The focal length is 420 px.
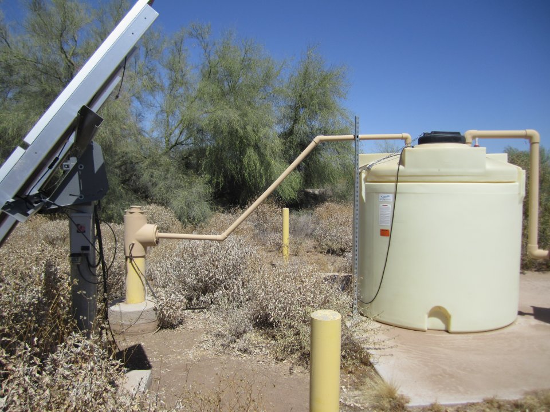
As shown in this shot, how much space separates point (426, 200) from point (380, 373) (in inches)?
78.8

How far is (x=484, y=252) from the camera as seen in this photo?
188 inches

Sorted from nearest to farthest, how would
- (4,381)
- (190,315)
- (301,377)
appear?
(4,381) → (301,377) → (190,315)

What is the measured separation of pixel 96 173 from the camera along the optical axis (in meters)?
3.20

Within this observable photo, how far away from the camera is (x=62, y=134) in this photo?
244 centimetres

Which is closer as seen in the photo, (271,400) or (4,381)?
(4,381)

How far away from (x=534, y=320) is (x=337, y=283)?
267 cm

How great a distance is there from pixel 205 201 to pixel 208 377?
1098 cm

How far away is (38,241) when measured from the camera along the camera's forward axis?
751 centimetres

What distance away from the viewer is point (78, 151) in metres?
3.05

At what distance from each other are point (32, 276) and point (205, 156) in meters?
12.0

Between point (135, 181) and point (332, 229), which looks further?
point (135, 181)

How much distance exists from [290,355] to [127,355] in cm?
167

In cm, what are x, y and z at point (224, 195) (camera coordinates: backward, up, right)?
(-1606, 40, -193)

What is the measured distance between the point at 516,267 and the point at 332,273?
3.25 meters

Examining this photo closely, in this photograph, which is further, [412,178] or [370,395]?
[412,178]

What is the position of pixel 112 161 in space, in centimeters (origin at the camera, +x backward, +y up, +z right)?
(-1377, 147, -531)

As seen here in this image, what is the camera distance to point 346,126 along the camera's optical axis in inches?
653

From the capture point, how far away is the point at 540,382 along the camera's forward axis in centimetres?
374

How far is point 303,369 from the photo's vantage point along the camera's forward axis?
4.07 m

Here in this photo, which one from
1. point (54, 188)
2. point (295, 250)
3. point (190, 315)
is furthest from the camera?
point (295, 250)

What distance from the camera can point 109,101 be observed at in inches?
508

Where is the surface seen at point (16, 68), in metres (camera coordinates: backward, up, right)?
(-12.95, 4.21, -7.93)
